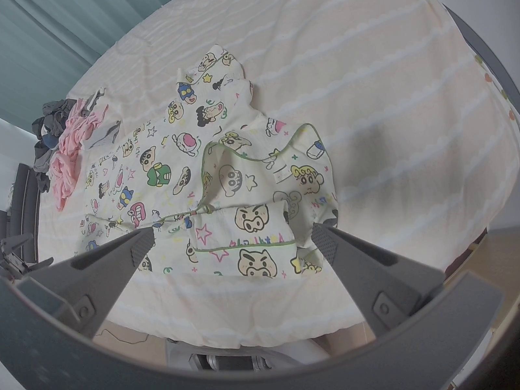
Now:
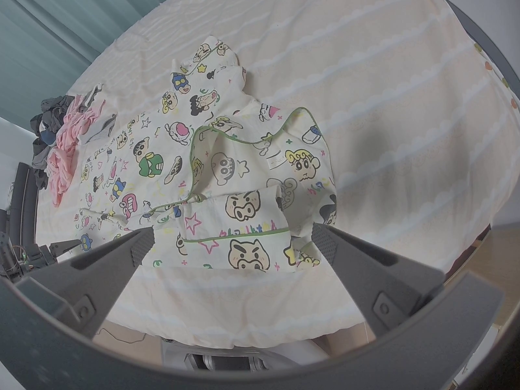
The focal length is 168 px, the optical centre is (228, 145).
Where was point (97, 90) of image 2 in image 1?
[99, 94]
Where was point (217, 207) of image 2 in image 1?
[227, 218]
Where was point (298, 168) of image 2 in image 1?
[303, 182]
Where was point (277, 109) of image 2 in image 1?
[283, 124]
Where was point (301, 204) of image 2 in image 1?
[305, 216]
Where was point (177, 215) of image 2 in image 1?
[188, 226]
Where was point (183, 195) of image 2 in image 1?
[192, 205]
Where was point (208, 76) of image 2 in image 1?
[214, 86]
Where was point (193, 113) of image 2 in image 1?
[199, 124]
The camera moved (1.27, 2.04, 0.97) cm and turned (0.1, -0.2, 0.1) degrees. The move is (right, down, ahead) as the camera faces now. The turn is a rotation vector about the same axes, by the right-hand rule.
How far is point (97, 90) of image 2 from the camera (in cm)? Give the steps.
In image 1: (99, 94)
Lens distortion: too large to triangulate
Estimated depth ≈ 60.4 cm
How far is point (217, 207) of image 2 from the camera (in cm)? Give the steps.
In image 1: (227, 218)
Lens distortion: small
With the camera's turn undone = (227, 218) rotated by (-0.1, 0.2, -0.1) degrees = (228, 218)
Parallax in x = 228 − 217 = 11 px
Pixels from centre = 228 − 228 = 0 px
Depth = (focal length × move right − pixels from centre × move ahead) ÷ parallax = (168 × 1.27 − 0 × 0.97) ÷ 11 = (213.36 − 0) ÷ 11 = 213.36 ÷ 11 = 19.4 cm
